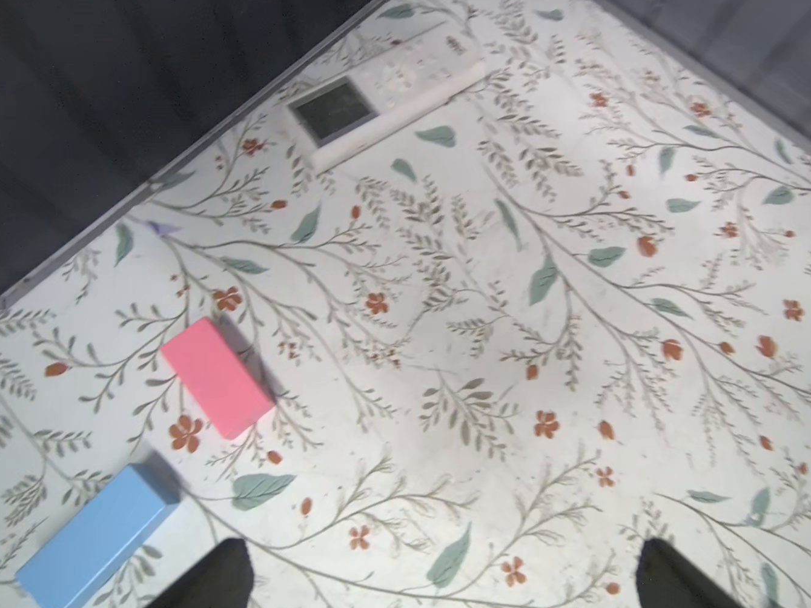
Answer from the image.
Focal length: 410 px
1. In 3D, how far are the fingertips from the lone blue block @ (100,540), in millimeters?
About 194 mm
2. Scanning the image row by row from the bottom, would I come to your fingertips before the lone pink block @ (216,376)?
Yes
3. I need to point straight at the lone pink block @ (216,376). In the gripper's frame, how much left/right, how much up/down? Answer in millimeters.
Left 123 mm; down 35 mm
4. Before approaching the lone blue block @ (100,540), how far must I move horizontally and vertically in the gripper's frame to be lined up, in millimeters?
Left 162 mm; down 84 mm
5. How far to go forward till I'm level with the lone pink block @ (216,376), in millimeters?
About 124 mm
